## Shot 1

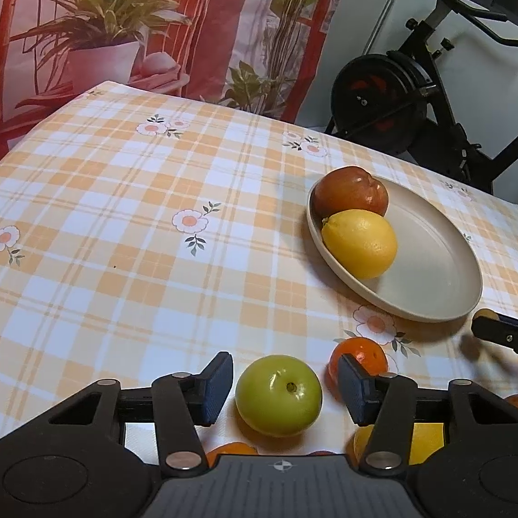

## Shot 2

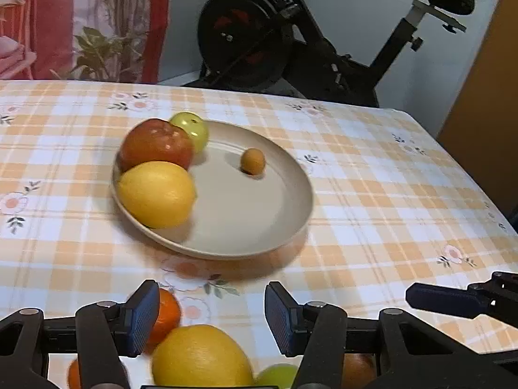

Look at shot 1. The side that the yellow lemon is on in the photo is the right.
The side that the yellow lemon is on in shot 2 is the left.
